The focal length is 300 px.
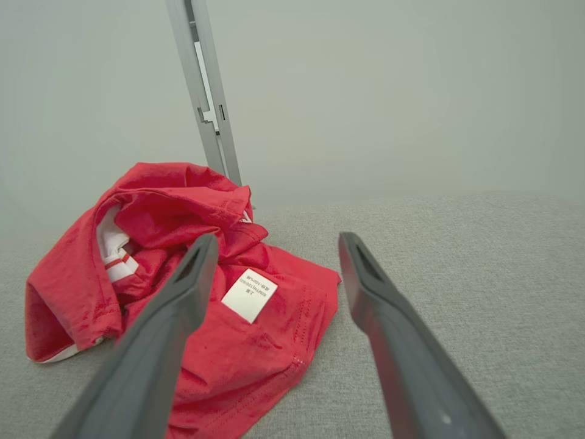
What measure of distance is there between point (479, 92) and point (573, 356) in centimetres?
63.6

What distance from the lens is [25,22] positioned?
61.6 centimetres

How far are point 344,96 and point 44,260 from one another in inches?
25.60

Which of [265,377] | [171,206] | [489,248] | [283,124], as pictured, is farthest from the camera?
[283,124]

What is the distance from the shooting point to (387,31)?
0.63m

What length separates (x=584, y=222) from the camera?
14.66 inches

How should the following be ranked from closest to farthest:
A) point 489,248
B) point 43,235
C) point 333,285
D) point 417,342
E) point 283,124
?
point 417,342 → point 333,285 → point 489,248 → point 43,235 → point 283,124

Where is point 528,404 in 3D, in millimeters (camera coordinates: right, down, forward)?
(148, 116, 195)

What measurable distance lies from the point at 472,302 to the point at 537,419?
9.8cm

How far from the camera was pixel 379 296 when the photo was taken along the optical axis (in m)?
0.08

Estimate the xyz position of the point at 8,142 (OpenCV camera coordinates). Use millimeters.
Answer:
(-782, -211, 745)

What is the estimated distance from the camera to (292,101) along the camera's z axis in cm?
69.7

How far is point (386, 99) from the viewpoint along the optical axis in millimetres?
694

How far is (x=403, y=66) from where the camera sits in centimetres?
66.2

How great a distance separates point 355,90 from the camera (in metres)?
0.69

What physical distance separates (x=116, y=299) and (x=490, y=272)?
32.8 centimetres

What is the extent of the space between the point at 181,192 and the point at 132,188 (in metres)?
0.04

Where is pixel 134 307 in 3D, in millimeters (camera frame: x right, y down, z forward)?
(-115, 65, 211)

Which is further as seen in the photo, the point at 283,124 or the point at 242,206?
the point at 283,124

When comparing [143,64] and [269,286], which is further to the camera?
[143,64]

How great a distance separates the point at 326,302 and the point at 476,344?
0.11 m

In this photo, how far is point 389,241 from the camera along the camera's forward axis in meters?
0.36
